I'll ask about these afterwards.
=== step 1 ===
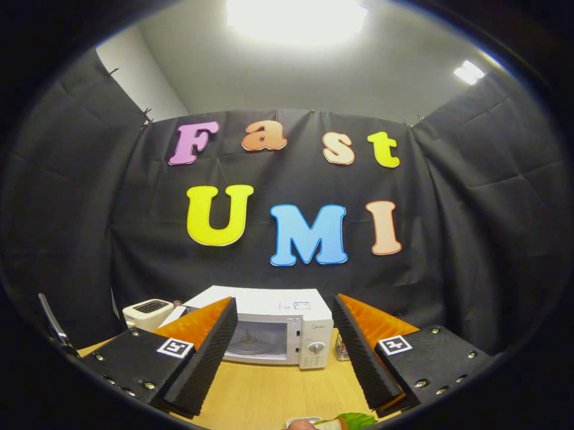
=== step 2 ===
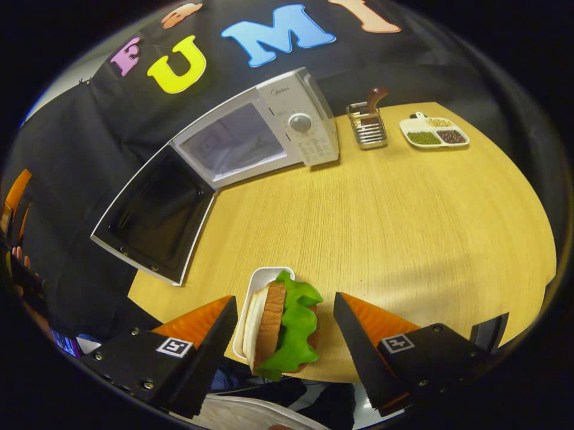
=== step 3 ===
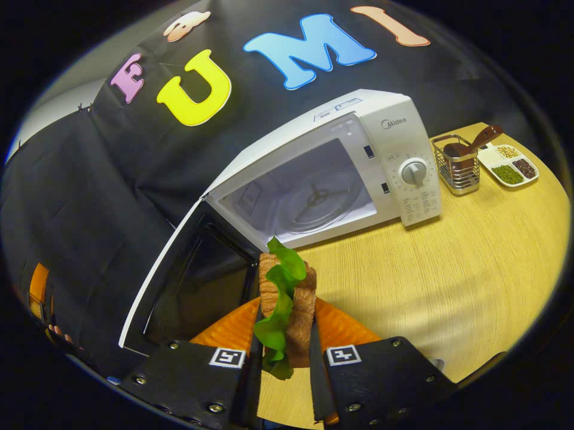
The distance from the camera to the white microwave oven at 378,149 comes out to two hundred sixteen millimetres.
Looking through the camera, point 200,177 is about seven hundred twenty-two millimetres away.
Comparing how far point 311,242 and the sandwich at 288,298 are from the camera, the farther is point 311,242.
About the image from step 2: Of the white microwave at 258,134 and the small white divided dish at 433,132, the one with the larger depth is the white microwave.
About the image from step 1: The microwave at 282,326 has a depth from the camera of four hundred forty-two millimetres.
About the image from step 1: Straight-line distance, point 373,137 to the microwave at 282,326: one thousand one hundred forty-three millimetres.
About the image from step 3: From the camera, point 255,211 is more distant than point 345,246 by one hundred nine millimetres.
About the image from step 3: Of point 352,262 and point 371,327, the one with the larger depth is point 352,262.
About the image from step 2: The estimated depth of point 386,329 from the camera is eighty-one millimetres.
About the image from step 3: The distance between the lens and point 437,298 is one hundred eighty-three millimetres.
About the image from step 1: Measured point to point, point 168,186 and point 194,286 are five hundred seventy-eight millimetres apart.
